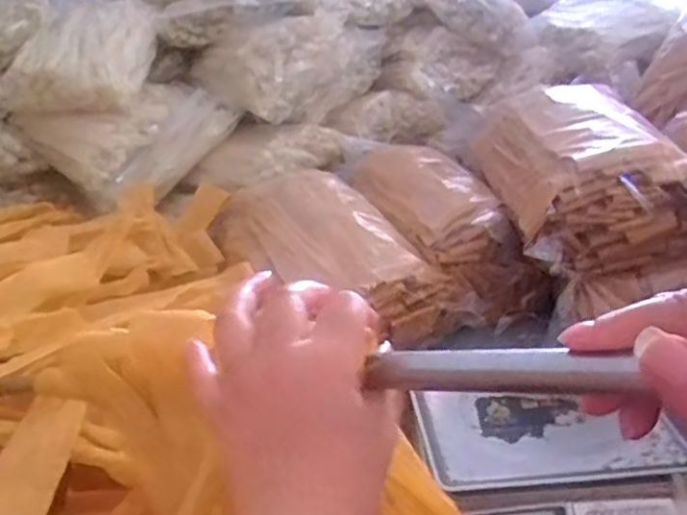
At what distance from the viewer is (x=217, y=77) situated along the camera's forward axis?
1.442 meters

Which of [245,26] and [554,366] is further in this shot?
[245,26]

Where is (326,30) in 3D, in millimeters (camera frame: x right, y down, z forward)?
(-37, -488, 1413)

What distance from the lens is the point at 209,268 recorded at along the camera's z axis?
1181 millimetres

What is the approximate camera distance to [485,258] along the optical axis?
1162 mm

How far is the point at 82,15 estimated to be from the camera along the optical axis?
1444 millimetres

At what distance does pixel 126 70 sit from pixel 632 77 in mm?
1291

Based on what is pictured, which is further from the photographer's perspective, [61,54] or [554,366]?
[61,54]

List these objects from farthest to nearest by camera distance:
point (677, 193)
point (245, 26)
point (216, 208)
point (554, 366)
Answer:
point (245, 26), point (216, 208), point (677, 193), point (554, 366)

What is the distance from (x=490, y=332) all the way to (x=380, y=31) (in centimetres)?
82.2

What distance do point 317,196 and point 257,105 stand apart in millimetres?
303

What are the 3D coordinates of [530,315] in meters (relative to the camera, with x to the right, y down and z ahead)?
(0.363, 0.113, 1.273)

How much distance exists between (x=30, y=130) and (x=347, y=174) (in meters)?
0.704

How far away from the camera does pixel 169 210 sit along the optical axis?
4.725 feet

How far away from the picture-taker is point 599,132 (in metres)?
1.078

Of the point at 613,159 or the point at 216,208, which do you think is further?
the point at 216,208

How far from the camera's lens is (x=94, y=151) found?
4.436 ft

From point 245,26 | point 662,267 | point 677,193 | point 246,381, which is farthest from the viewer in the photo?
point 245,26

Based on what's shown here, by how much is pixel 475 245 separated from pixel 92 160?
2.601 ft

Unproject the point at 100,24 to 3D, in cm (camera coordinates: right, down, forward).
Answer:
(-53.3, -51.1, 144.3)

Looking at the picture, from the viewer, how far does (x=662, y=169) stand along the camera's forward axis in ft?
3.418

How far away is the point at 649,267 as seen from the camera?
45.13 inches

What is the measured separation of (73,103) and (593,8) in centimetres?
139.1
